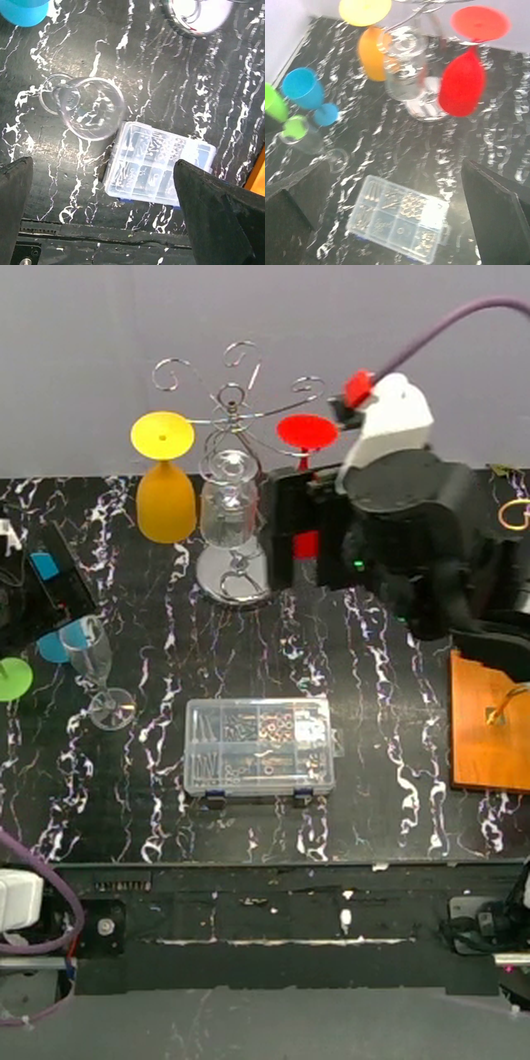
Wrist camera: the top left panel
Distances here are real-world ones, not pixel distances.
The distance separating the point at (157, 197) and the point at (213, 31) is roughly 338 millimeters.
The point at (42, 19) lies at roughly 349 millimeters from the camera.
In camera coordinates, the point at (69, 227) has a depth of 451 millimeters.
The depth of the point at (213, 31) is 483 millimeters.
The point at (167, 198) lies at a distance from the point at (42, 19) of about 380 millimeters.
The z-distance from the camera to the point at (85, 229) is 463 millimeters.
From the lens, the point at (127, 225) is about 496 millimeters away.
